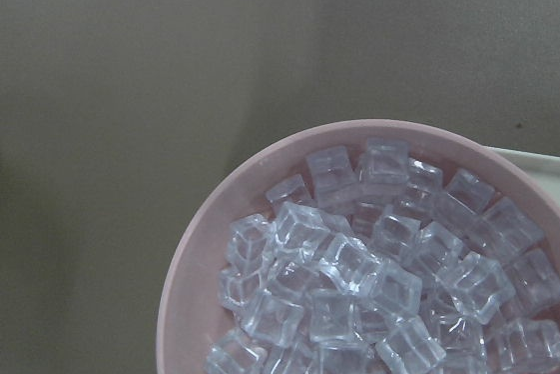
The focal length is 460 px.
| the ice at 477,285 width estimate | 2.8 cm. |
| distance camera to the pink bowl | 23.7 cm. |
| the ice at 477,285 depth value | 22.1 cm. |
